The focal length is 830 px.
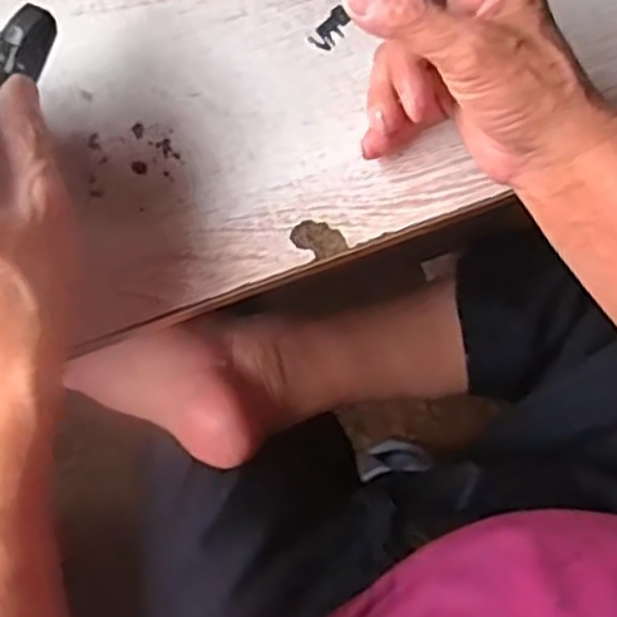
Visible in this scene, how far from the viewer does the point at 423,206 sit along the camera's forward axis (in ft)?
1.39

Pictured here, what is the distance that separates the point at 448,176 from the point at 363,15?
0.11 meters

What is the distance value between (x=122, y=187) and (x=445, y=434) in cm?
83.3

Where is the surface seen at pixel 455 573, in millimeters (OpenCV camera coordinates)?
(69, 124, 419)

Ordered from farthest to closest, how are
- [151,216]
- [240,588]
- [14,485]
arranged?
[240,588] → [151,216] → [14,485]

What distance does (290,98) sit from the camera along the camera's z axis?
1.394 ft

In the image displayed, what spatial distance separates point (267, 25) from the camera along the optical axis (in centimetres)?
43.2

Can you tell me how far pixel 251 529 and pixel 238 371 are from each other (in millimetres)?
106

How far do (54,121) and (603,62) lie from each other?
29.8 cm

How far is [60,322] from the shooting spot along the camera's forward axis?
1.113ft

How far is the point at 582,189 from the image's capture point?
0.36m

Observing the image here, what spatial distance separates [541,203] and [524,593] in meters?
0.17

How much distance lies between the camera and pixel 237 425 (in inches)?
22.28

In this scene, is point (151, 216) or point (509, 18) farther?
point (151, 216)

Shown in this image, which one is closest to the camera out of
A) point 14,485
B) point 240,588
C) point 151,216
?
point 14,485

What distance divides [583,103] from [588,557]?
200 millimetres

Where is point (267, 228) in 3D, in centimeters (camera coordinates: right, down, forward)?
(-2.1, -4.1, 41.3)

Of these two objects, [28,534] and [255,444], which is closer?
[28,534]

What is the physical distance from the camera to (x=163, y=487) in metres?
0.61

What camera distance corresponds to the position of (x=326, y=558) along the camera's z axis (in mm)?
491

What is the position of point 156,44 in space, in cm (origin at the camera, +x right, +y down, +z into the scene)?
(-8.1, -14.1, 42.2)

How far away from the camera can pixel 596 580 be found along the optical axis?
37.0cm

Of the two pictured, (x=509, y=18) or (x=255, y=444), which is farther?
(x=255, y=444)
